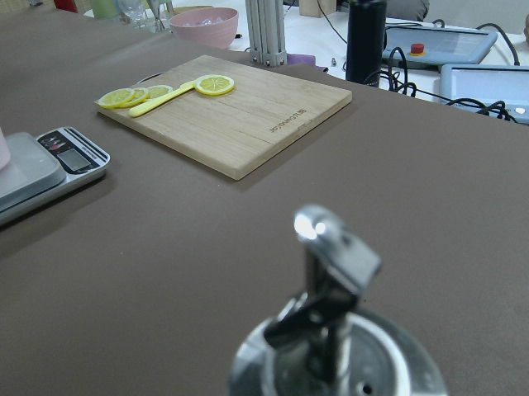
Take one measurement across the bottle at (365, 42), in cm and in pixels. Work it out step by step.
Actual size ≈ 6.6 cm
Opposite edges: (348, 41), (382, 43)
Apparent size = √((382 - 348)² + (43 - 41)²) = 34 px
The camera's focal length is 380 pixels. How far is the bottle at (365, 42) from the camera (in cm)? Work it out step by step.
Distance from the camera = focal length × actual size / apparent size = 380 × 6.6 / 34 = 73.8 cm
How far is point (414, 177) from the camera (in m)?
0.409
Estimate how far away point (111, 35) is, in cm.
96.6
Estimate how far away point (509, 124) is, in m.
0.470
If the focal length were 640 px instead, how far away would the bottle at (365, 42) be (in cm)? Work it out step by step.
Distance from the camera = focal length × actual size / apparent size = 640 × 6.6 / 34 = 124.2 cm
